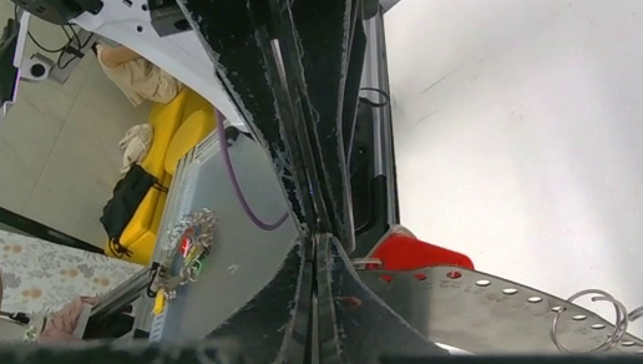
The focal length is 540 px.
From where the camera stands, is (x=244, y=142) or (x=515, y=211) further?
(x=244, y=142)

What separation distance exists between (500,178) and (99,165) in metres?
2.73

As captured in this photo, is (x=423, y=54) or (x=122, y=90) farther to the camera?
(x=122, y=90)

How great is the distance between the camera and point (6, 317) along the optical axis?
101.1 centimetres

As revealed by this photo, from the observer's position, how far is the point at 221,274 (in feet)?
2.54

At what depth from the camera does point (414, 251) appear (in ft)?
0.55

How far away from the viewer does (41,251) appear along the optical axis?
2435 millimetres

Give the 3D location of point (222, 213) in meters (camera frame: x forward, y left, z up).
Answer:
(0.868, 0.160, -0.051)

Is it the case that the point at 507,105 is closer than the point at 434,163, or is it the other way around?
the point at 507,105

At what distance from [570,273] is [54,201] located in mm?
2726

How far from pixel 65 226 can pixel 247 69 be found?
282.1 cm

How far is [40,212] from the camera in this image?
2.60 metres

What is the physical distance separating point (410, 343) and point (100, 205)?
2.95m

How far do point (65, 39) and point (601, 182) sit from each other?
84.9cm

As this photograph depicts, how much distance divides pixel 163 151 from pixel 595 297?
2597 millimetres

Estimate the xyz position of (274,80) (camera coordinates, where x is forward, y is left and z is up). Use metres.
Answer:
(0.140, 0.012, 0.026)

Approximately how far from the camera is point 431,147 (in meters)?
0.56

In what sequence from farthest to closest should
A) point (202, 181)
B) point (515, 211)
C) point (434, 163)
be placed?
point (202, 181) > point (434, 163) > point (515, 211)

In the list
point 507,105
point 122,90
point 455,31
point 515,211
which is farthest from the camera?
point 122,90

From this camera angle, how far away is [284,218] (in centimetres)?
71.0

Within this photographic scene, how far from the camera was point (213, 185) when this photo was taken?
95.3cm

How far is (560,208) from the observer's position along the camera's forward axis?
0.41m

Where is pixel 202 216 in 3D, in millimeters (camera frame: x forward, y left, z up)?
(905, 201, -58)
